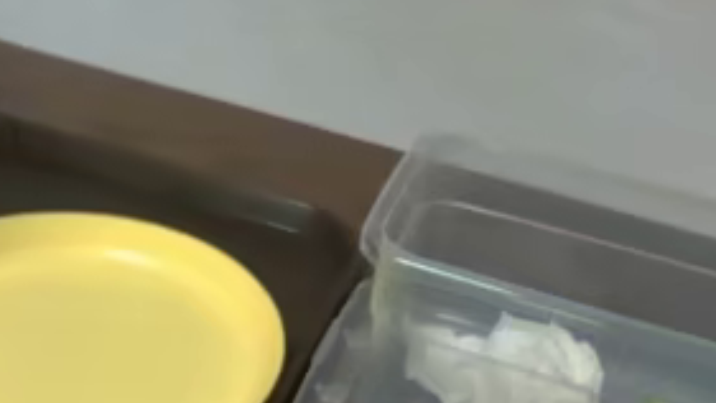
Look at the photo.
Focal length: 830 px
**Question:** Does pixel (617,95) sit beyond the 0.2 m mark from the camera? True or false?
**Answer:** True.

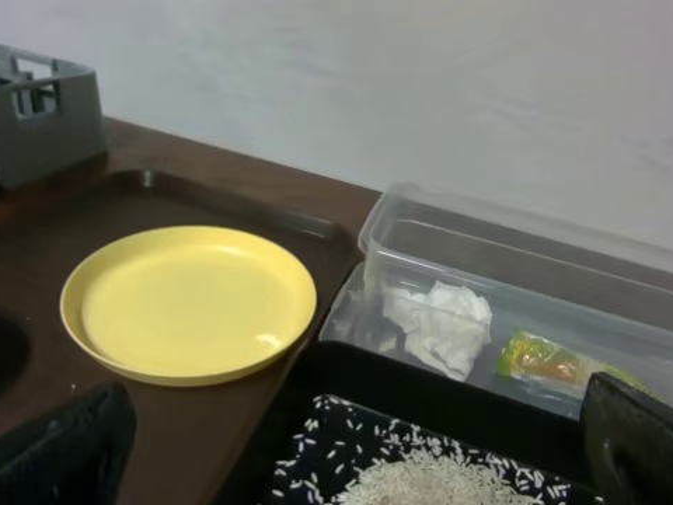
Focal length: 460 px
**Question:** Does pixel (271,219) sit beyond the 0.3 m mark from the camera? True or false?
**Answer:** True.

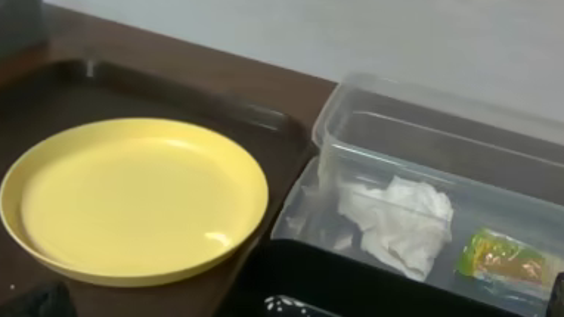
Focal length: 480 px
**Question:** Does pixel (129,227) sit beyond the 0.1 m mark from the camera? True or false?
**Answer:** True.

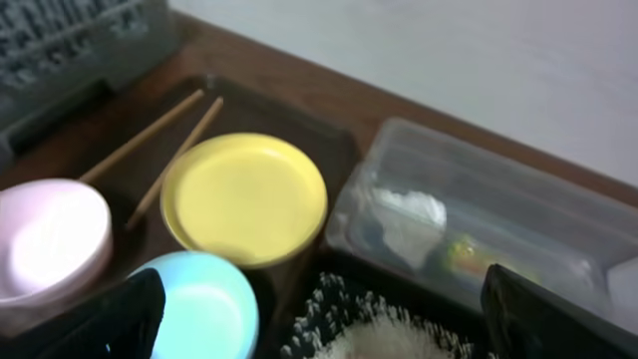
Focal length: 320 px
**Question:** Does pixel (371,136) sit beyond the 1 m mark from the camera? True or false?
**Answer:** False.

